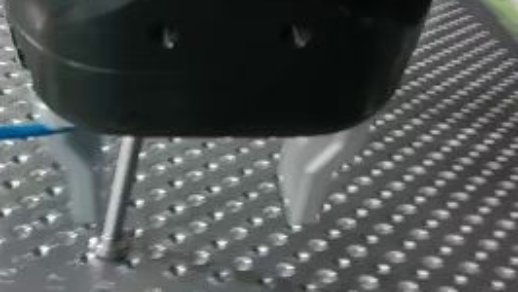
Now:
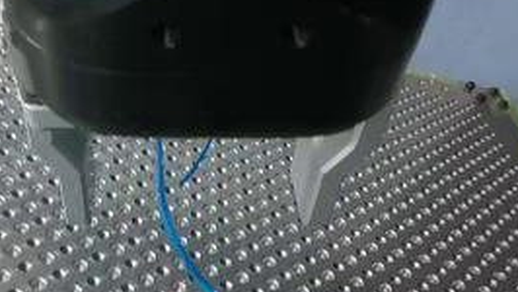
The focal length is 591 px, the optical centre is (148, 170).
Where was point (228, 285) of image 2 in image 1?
hidden
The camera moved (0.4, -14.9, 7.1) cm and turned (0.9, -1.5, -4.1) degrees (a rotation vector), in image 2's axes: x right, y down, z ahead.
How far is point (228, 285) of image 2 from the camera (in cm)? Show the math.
In image 1: hidden, so can't triangulate
Depth by eye ≈ 36.8 cm
